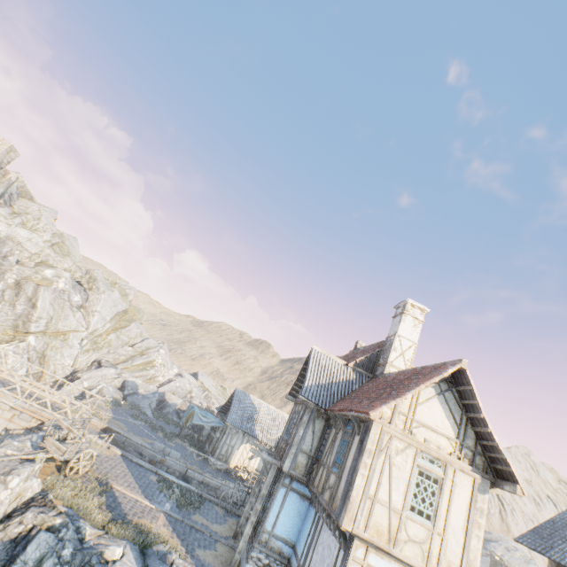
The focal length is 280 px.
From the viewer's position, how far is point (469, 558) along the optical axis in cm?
816

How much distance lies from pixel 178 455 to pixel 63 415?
7902 millimetres

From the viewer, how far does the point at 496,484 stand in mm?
8961

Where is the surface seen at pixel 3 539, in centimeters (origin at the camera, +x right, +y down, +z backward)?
(-778, 714, -789)

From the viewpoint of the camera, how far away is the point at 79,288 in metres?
35.9

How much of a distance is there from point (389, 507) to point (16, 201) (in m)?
45.1

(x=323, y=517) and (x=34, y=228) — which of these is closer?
(x=323, y=517)

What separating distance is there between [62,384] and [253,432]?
21456 millimetres

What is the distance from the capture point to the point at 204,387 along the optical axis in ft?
161

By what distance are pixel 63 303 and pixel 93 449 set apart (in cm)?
2794

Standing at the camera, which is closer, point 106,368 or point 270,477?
point 270,477

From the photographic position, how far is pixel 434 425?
9.52 meters

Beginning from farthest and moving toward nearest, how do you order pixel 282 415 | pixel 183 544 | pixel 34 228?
pixel 34 228 > pixel 282 415 > pixel 183 544

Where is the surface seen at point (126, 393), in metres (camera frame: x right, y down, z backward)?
(-17.84, 12.51, -32.16)

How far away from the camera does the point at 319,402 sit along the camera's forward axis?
516 inches

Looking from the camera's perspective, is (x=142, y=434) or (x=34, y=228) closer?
(x=142, y=434)

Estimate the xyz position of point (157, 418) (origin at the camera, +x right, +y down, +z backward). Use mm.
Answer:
(-13533, 14483, -30391)

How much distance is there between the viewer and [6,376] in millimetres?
18844

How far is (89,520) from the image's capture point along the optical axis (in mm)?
9727

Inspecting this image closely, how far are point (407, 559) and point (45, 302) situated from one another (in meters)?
38.7

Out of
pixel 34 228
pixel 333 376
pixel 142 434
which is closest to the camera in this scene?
pixel 333 376

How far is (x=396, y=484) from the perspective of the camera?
8.63 metres

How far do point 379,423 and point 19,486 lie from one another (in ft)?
38.8
